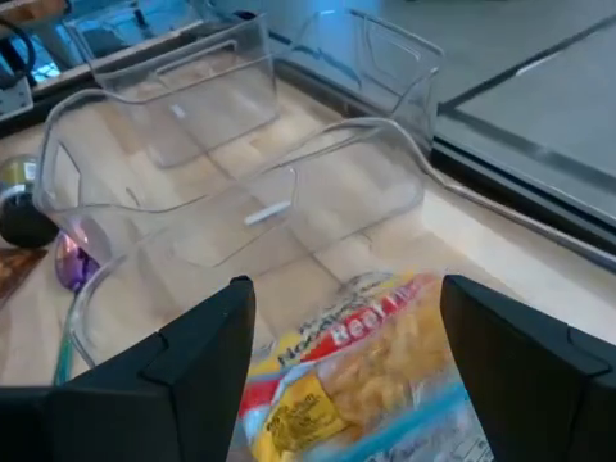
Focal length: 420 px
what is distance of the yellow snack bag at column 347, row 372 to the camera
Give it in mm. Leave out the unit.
164
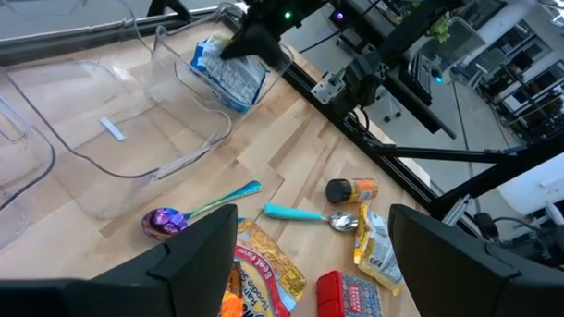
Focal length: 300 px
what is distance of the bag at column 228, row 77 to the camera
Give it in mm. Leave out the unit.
545
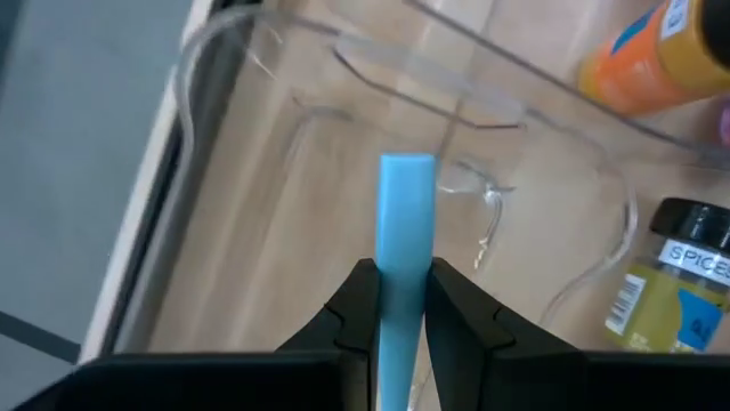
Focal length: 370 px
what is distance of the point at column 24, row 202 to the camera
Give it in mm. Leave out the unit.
757
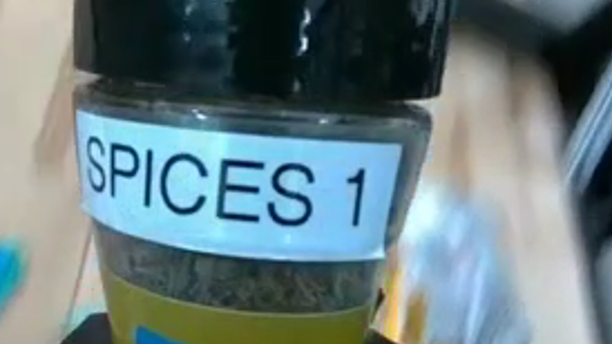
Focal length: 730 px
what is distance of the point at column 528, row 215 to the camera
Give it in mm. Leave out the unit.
575
